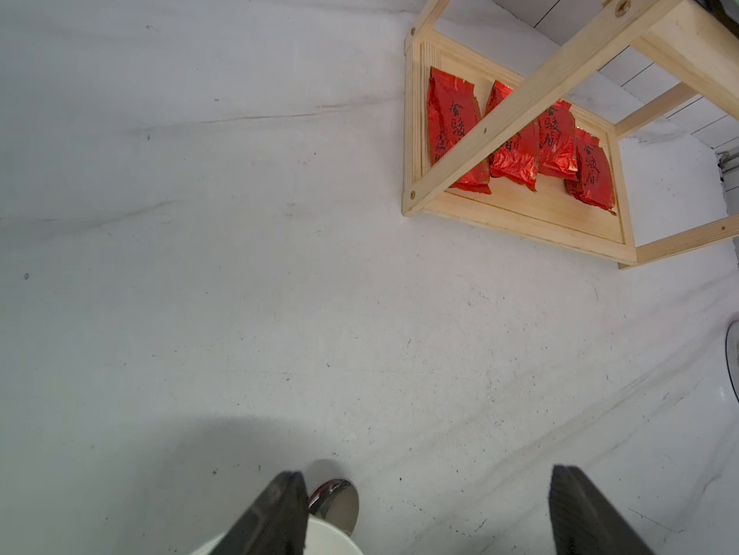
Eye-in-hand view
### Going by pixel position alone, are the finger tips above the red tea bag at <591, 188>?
no

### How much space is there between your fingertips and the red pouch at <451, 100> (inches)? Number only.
11.9

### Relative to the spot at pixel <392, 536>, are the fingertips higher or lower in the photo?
higher

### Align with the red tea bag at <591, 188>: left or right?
right

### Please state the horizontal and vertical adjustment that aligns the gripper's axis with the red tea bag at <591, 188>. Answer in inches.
right by 7.2, then down by 1.3

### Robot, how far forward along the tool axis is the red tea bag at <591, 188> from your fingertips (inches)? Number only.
13.2

